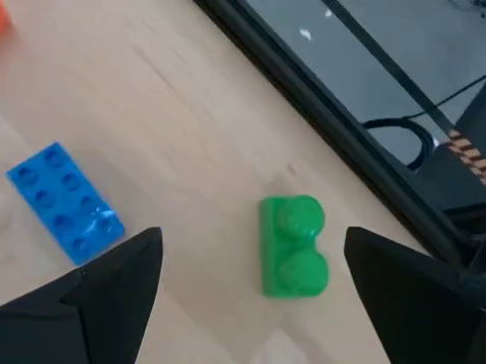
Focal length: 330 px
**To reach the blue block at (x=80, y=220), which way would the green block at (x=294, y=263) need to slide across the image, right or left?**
Left

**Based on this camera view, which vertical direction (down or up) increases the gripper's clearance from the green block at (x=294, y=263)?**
Up

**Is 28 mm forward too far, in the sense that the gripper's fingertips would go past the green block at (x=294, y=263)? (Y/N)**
N

